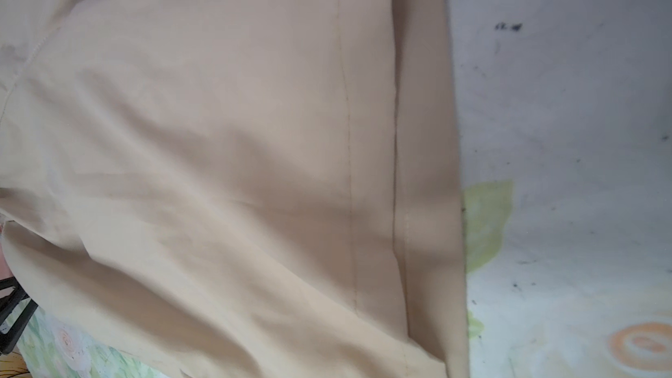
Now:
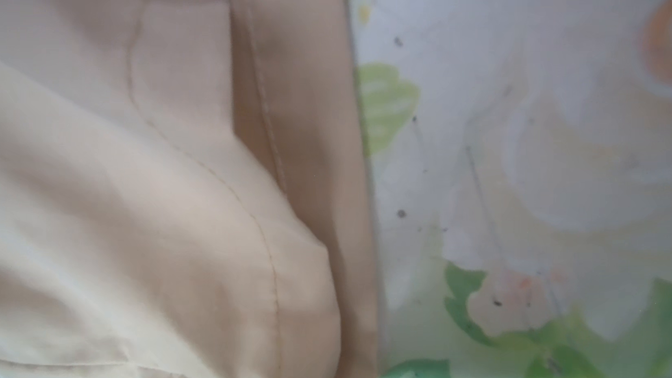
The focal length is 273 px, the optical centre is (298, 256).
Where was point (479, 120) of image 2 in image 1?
[517, 348]
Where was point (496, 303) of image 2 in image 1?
out of view
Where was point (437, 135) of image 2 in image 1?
[492, 348]
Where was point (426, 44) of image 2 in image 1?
[489, 307]
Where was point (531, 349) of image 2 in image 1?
out of view
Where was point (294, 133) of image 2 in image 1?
[408, 326]
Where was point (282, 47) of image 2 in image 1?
[409, 290]
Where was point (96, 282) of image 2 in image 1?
[276, 366]
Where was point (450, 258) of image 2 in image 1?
out of view
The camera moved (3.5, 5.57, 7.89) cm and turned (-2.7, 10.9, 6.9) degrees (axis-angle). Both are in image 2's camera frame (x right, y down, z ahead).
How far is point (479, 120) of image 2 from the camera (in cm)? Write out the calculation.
In image 1: (517, 348)
Lens distortion: small, but non-square pixels can throw off triangulation
Depth by eye: about 7.0 cm
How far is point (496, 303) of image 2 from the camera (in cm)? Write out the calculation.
In image 1: out of view, so can't triangulate
Depth by eye: about 8.6 cm
